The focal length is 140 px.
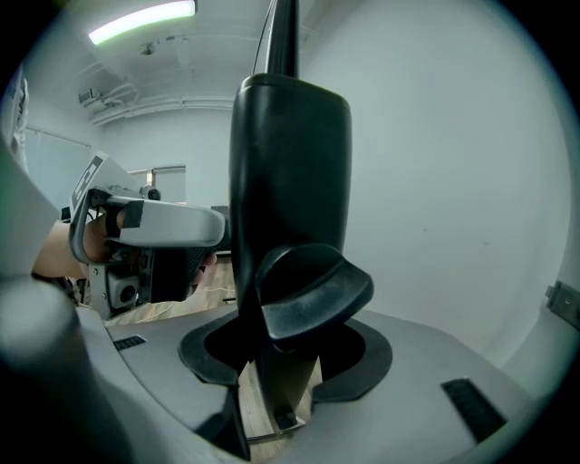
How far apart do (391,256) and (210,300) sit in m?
1.739

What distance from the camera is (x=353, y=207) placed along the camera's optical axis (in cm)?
56.6

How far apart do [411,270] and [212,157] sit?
278.5cm

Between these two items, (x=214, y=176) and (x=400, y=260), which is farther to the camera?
(x=214, y=176)

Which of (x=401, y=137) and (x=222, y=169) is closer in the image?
(x=401, y=137)

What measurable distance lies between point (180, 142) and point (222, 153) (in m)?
0.801

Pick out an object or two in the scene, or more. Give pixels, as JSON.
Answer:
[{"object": "black post", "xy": [291, 164]}]

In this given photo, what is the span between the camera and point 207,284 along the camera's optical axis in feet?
5.419

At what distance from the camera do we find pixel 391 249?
477mm

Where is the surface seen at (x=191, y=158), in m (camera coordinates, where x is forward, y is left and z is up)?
(1.866, 1.668, 1.275)

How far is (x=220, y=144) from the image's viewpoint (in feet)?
6.488

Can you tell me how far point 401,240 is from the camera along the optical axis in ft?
1.469

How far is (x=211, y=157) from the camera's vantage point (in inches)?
77.98

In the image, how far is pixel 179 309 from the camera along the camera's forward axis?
1.126 m

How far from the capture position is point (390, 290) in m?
0.480

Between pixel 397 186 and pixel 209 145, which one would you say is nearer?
pixel 397 186

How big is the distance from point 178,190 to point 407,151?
290.2 cm

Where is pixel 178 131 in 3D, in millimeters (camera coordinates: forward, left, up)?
(1662, 1949, 1768)
